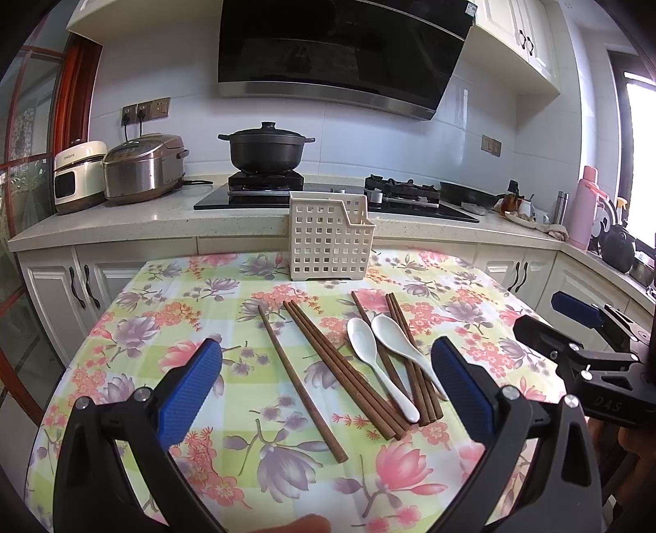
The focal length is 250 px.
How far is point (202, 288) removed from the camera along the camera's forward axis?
397 millimetres

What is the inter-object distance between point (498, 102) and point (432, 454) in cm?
169.0

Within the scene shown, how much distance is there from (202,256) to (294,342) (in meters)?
0.320

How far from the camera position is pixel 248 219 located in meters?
0.469

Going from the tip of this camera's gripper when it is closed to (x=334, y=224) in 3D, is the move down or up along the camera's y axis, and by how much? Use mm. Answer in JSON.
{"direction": "up", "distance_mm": 109}

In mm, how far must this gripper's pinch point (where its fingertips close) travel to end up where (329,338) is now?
196

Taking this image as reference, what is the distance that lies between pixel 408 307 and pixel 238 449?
0.327 meters

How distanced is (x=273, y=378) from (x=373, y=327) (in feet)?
0.460

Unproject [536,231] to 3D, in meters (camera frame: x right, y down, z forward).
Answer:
(0.912, -0.165, 0.806)

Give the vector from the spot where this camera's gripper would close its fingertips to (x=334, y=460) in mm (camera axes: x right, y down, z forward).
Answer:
(7, 126, 39)

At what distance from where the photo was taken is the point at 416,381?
0.247 m

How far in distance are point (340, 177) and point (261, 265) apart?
2.330ft

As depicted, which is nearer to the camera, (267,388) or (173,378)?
(173,378)

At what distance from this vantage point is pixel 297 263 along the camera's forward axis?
17.14 inches

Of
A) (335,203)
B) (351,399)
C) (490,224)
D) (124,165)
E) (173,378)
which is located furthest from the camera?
(490,224)

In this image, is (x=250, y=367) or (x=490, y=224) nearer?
(x=250, y=367)

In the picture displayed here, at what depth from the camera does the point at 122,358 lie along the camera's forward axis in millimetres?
225

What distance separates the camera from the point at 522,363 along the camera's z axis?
270mm

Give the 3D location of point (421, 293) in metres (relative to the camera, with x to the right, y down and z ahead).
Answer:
(0.175, 0.044, 0.444)

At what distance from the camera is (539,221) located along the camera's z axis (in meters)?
0.913

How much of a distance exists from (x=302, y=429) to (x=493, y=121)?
1644 millimetres

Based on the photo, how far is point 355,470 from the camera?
0.526ft

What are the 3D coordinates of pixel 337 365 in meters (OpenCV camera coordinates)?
(0.012, 0.107, 0.270)

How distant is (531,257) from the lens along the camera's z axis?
0.744m

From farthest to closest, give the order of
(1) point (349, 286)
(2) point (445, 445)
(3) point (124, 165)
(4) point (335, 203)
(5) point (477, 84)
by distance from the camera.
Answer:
(5) point (477, 84)
(3) point (124, 165)
(1) point (349, 286)
(4) point (335, 203)
(2) point (445, 445)

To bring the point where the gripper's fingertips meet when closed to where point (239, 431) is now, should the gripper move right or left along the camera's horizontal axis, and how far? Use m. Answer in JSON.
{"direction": "left", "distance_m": 0.079}

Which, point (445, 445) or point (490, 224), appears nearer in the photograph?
point (445, 445)
